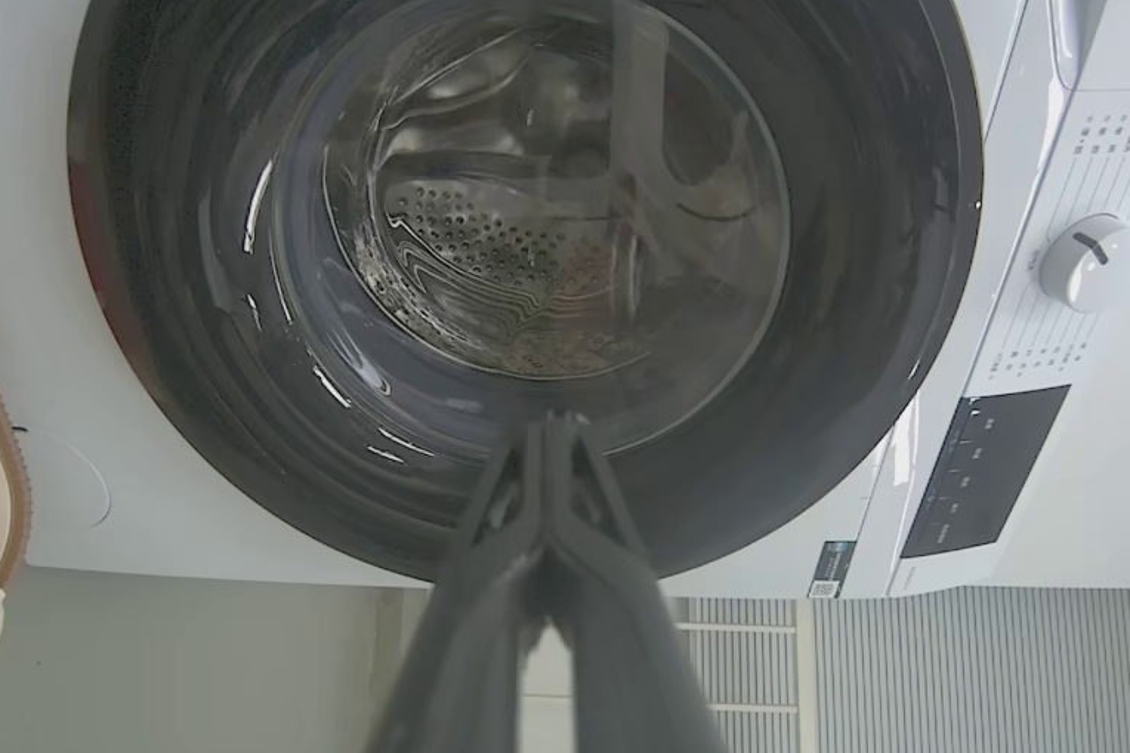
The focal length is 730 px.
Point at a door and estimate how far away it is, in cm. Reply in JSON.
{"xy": [179, 323], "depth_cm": 43.4}
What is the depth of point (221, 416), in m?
0.465
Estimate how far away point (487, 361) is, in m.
0.553
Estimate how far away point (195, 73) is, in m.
0.363
